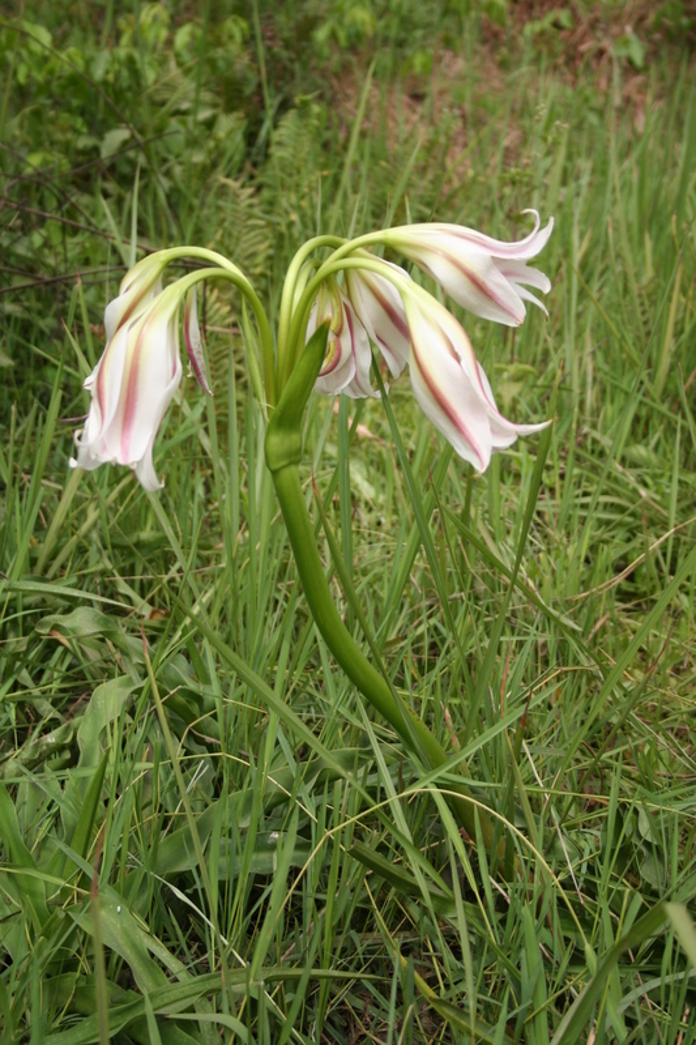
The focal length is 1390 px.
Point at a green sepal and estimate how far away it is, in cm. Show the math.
Position in the image: (294, 405)
Opposite edges: (273, 470), (323, 323)
Span in pixels = sqrt((323 - 273)^2 + (470 - 323)^2) = 155 px
True span ≈ 7.8 cm
Distance = focal length * true span / span in pixels = 1390 * 7.8 / 155 = 69.9 cm
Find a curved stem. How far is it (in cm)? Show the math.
Position in the image: (320, 587)
Opposite edges: (285, 387), (489, 849)
Span in pixels = sqrt((489 - 285)^2 + (849 - 387)^2) = 505 px
True span ≈ 26.7 cm
Distance = focal length * true span / span in pixels = 1390 * 26.7 / 505 = 73.5 cm
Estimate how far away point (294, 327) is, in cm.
69.6
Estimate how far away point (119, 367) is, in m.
0.659
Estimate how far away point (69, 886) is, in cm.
79.2
